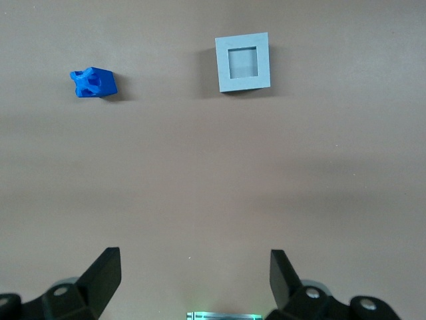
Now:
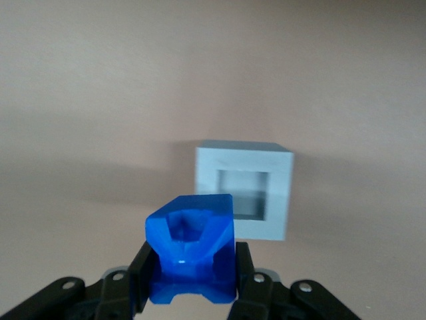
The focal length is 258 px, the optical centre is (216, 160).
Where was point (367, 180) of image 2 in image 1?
[322, 57]
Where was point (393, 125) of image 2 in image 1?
[333, 18]
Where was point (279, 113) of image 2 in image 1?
[261, 22]
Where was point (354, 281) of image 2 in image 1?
[325, 127]
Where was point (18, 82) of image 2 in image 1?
[102, 28]
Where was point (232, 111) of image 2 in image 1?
[232, 25]
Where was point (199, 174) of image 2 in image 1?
[218, 53]
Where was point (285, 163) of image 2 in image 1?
[265, 39]
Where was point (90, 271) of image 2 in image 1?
[158, 145]
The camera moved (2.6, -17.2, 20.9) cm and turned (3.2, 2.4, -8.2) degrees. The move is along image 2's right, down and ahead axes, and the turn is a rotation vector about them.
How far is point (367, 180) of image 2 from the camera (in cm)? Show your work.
Match in image 1: (322, 57)
Lens distortion: small
Without the rotation = (322, 57) rotated by (-3.2, -2.4, 8.2) degrees = (320, 90)
Disparity in y = 90 - 180 = -90 px
Pixels from centre = 90 - 160 = -70 px
Depth = (focal length * move down - pixels from centre * move ahead) / disparity = (258 * (-17.2) - (-70) * 20.9) / (-90) = (-4437.6 - (-1463)) / (-90) = -2974.6 / (-90) = 33.1 cm
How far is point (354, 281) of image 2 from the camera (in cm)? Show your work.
Match in image 1: (325, 127)
Lens distortion: small
Without the rotation = (325, 127) rotated by (-3.2, -2.4, 8.2) degrees = (315, 157)
Disparity in y = 157 - 281 = -124 px
Pixels from centre = 157 - 160 = -3 px
Depth = (focal length * move down - pixels from centre * move ahead) / disparity = (258 * (-17.2) - (-3) * 20.9) / (-124) = (-4437.6 - (-62.7)) / (-124) = -4374.9 / (-124) = 35.3 cm
